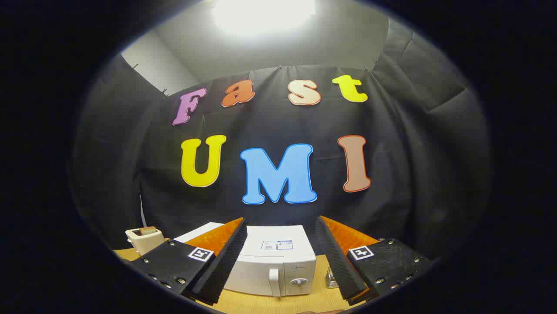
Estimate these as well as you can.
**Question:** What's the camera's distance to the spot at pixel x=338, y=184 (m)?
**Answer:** 0.589m.

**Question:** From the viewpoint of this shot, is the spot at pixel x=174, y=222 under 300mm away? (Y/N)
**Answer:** N

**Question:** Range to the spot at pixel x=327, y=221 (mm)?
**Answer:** It's about 130mm away.

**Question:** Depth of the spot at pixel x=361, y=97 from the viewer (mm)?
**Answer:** About 667mm from the camera.

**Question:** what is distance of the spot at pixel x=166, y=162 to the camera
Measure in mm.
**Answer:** 667mm.

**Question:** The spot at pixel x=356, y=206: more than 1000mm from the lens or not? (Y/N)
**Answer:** N

